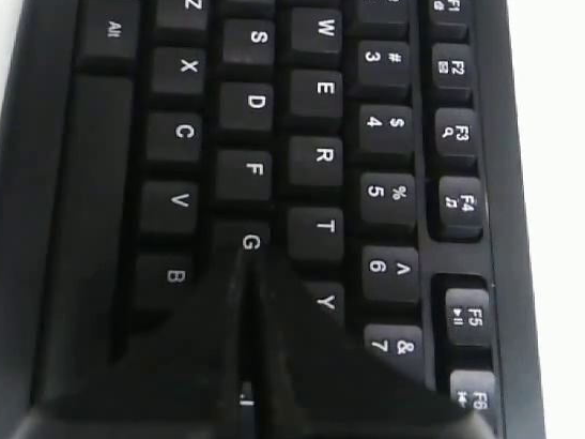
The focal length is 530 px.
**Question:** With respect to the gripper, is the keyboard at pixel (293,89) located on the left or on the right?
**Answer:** Right, I think.

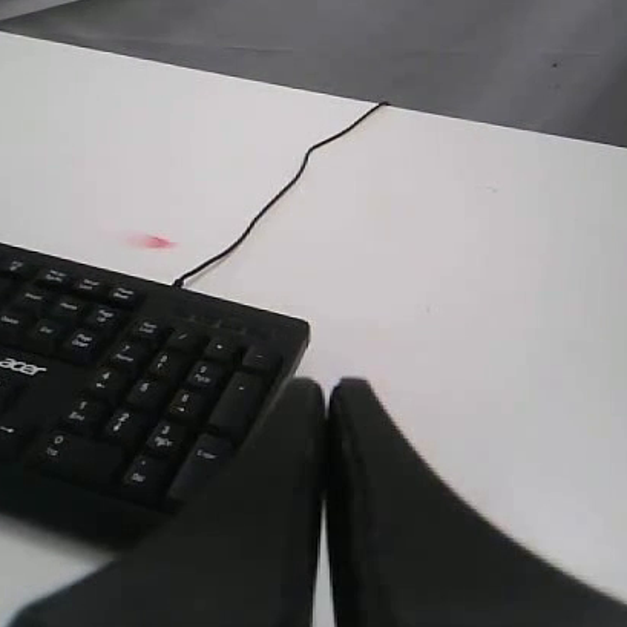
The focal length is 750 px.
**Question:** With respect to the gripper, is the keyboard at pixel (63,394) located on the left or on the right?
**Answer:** Left, I think.

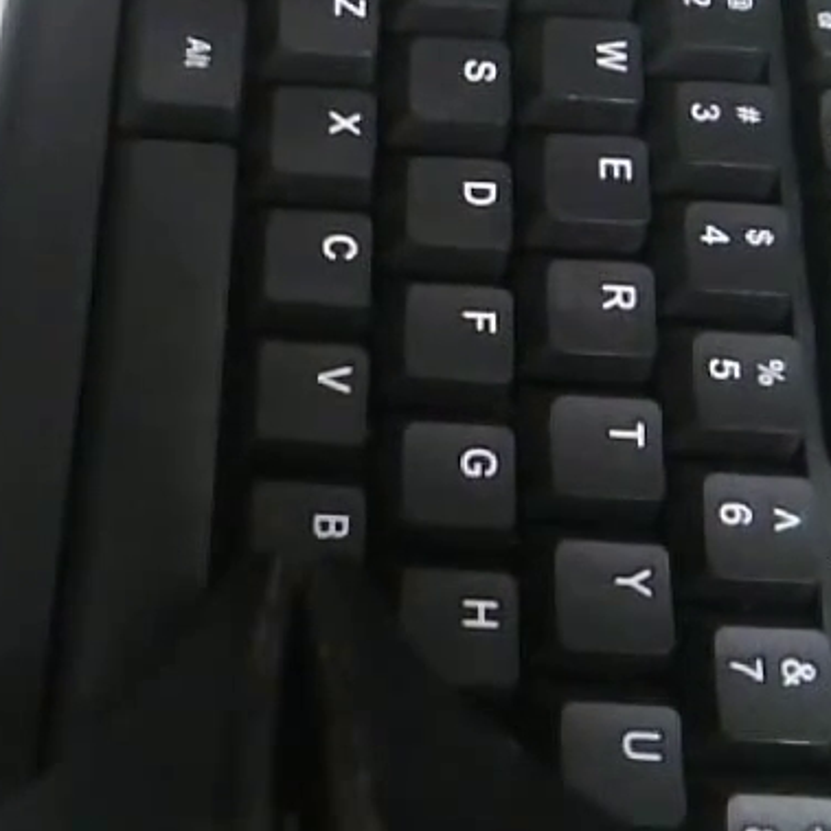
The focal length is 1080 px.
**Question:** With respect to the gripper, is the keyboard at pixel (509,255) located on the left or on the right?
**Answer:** Right, I think.

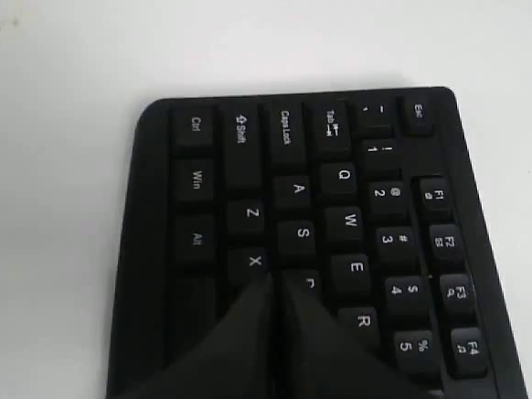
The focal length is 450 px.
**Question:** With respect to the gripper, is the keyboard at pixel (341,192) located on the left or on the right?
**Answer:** Right, I think.

